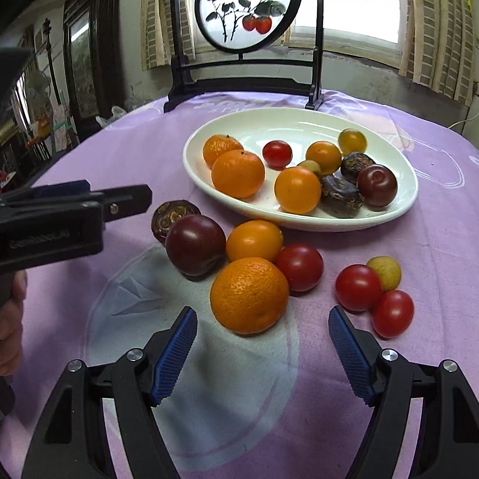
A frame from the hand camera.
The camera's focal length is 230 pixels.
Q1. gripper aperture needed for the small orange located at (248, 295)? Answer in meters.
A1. I'd say 0.043 m.

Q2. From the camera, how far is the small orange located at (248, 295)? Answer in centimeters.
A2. It's about 11.1 cm away.

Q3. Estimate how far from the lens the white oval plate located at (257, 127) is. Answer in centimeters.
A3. Depth: 28.6 cm.

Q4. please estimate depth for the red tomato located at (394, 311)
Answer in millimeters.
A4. I'd estimate 113 mm.

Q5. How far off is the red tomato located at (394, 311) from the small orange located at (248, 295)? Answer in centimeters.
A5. My estimate is 8.5 cm.

